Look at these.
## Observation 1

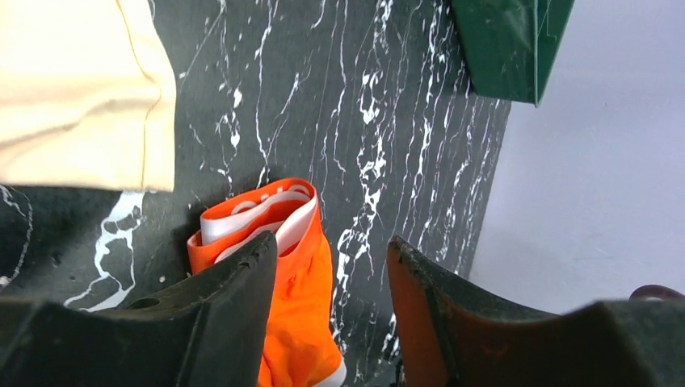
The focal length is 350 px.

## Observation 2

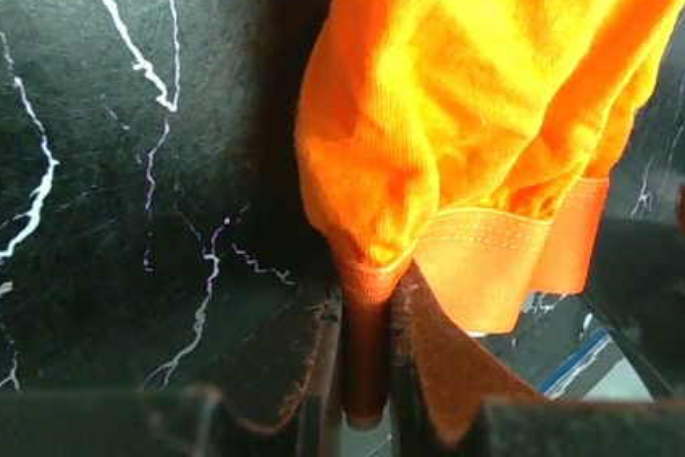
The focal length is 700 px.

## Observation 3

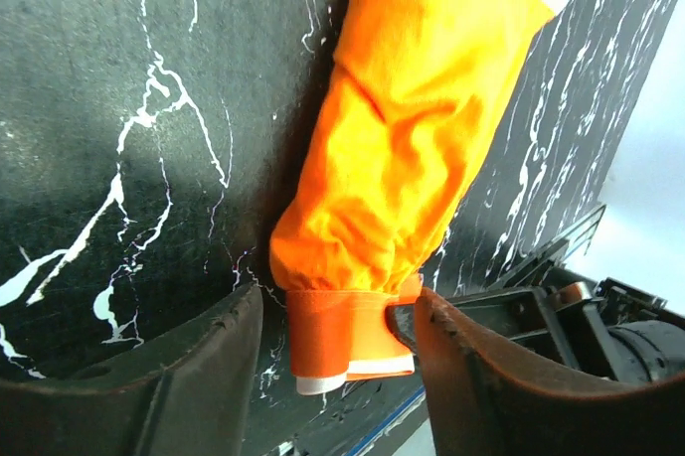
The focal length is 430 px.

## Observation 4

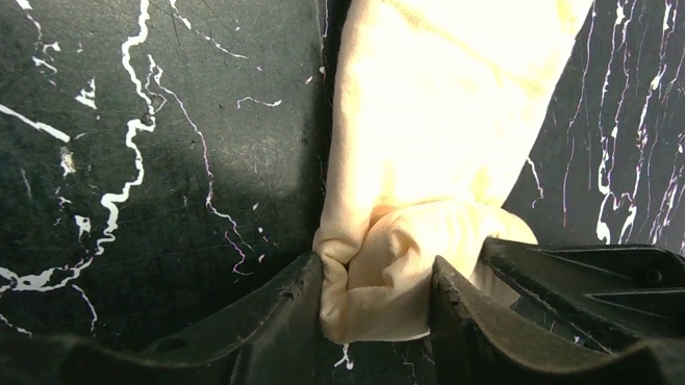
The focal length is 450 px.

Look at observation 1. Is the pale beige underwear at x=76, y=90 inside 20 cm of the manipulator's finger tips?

yes

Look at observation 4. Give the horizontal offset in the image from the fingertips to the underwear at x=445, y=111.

2.6 cm to the right

